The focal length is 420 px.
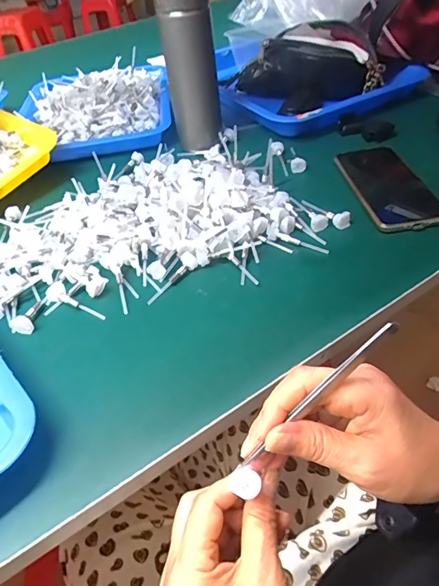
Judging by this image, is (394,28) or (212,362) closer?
(212,362)

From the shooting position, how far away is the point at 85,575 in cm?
46.7

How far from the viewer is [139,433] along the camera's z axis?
0.32m

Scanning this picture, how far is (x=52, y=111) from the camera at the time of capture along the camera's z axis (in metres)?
0.67

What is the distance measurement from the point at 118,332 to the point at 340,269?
0.22m

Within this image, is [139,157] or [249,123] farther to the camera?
[249,123]

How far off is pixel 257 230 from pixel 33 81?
69.1 centimetres

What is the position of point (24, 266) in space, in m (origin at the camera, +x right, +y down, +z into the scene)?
(-0.206, -0.028, 0.438)

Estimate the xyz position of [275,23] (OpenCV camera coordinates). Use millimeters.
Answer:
(114, -549, 847)

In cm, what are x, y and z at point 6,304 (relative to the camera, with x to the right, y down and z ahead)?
(-21.0, 1.2, 40.8)

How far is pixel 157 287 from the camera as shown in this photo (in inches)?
16.27

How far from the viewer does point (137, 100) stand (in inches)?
26.97

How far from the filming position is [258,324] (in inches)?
14.49

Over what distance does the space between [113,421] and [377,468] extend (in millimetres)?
196

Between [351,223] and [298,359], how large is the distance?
0.616 feet

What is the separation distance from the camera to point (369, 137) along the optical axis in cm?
55.1

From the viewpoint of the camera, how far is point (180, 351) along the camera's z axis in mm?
360

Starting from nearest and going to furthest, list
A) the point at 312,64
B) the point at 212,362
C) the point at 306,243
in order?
1. the point at 212,362
2. the point at 306,243
3. the point at 312,64

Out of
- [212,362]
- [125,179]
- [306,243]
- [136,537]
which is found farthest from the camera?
[125,179]

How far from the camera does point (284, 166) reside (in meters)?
0.55

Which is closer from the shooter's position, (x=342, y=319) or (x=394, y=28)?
(x=342, y=319)

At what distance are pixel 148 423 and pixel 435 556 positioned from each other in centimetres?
25.4

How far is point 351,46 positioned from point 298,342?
0.50m
